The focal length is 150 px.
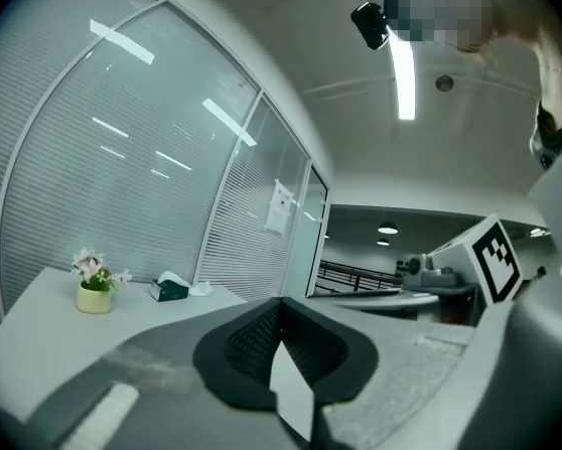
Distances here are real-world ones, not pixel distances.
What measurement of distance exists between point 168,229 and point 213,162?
0.468m

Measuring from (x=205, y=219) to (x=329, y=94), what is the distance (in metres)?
2.416

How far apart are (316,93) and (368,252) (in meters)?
4.864

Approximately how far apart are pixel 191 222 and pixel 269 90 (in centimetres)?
134.9

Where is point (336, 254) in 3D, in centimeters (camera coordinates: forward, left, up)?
(529.8, -201.7, -106.3)

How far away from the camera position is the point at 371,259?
4.721 meters

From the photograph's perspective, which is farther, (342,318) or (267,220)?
(267,220)

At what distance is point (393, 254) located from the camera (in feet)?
14.538

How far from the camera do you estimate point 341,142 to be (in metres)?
2.786

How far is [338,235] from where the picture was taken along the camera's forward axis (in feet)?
16.379

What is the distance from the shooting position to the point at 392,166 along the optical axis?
7.146ft

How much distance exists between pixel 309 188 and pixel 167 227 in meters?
1.732

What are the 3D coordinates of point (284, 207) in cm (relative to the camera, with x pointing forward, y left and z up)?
(150.6, -3.6, 17.1)

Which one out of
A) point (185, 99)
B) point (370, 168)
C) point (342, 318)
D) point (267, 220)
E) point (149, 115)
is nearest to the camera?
point (342, 318)

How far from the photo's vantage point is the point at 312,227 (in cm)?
220.8

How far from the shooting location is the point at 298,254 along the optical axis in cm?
191.5

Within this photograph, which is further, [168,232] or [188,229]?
[188,229]

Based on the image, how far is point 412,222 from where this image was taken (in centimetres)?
400.4

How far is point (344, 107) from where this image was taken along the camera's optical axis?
77.46 inches

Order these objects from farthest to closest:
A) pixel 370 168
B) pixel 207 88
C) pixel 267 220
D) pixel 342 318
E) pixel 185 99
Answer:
pixel 370 168 → pixel 267 220 → pixel 207 88 → pixel 185 99 → pixel 342 318

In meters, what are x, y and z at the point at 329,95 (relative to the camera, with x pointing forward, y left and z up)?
(1.769, -0.746, 1.917)

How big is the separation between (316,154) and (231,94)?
1451mm

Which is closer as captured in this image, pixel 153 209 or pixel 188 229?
pixel 153 209
